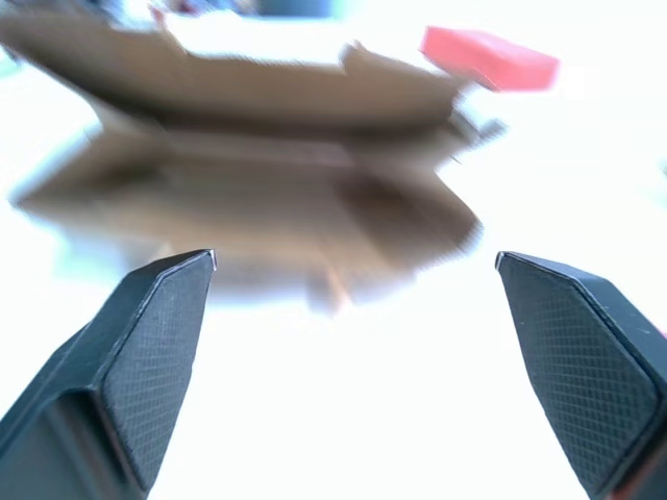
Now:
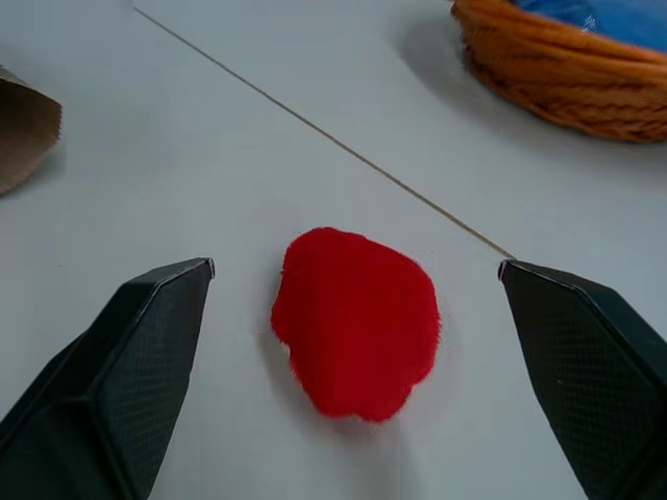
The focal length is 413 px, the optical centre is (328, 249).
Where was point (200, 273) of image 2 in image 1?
on the gripper
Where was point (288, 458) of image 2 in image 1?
hidden
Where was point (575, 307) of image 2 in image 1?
on the gripper
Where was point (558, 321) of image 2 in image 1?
on the gripper
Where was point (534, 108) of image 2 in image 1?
out of view
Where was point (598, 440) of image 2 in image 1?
on the gripper
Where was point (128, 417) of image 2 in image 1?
on the gripper
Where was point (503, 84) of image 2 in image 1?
out of view
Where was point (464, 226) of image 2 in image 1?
out of view
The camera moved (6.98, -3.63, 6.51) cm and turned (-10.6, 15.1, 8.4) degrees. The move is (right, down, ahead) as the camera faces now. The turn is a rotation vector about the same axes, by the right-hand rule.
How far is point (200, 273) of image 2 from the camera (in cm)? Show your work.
Match in image 1: it moves with the camera, so can't triangulate
Depth ≈ 9.4 cm
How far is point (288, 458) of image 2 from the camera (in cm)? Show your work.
Match in image 1: hidden, so can't triangulate
Depth ≈ 12.6 cm
